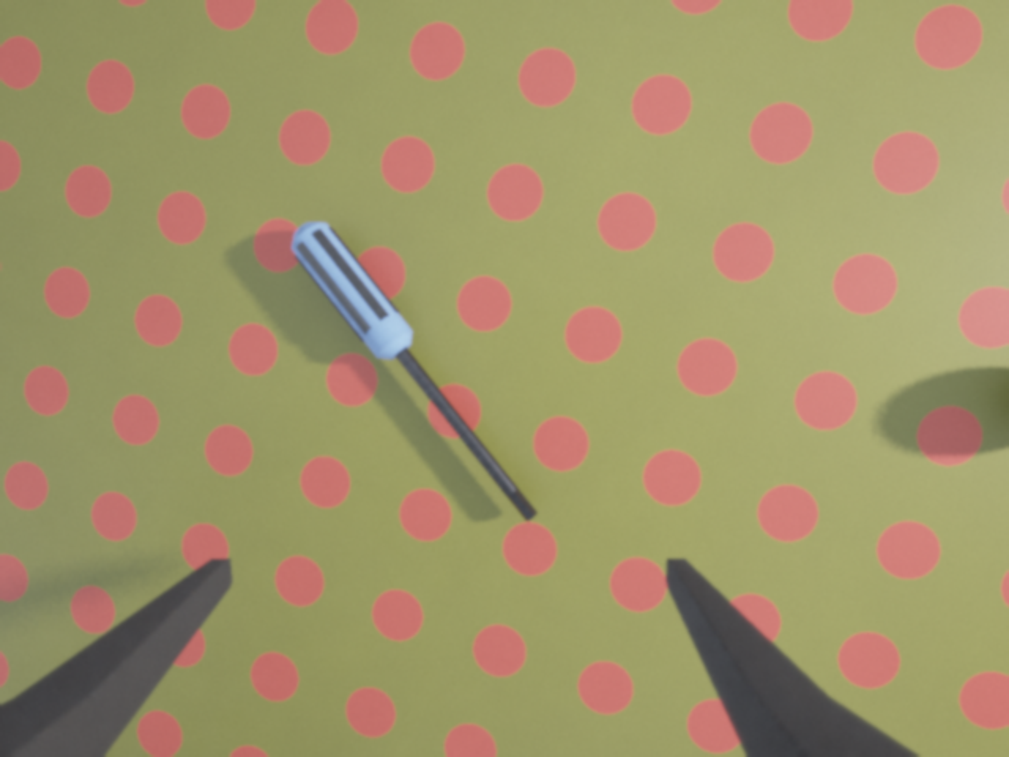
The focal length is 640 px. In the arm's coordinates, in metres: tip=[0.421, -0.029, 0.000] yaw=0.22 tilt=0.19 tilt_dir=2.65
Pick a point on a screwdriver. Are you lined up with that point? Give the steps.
Screwdriver: pixel (387, 333)
Going straight down, the gripper lands at: (501, 485)
Error right in the image ≈ -0.033 m
Error up in the image ≈ 0.048 m
Image right, in the arm's axes = (cos(yaw), sin(yaw)) = (cos(0.22), sin(0.22)) = (0.976, 0.218)
Image up, in the arm's axes = (-sin(yaw), cos(yaw)) = (-0.218, 0.976)
Move = error right * image right + error up * image up = -0.033 * (0.976, 0.218) + 0.048 * (-0.218, 0.976) = (-0.043, 0.040) m
New position = tip + move = (0.421, -0.029) + (-0.043, 0.040) = (0.378, 0.011) m
Distance to move = sqrt((-0.043)^2 + 0.040^2) = 0.059 m
Lined up (within 0.02 m)? 0.059 >= 0.02, so no
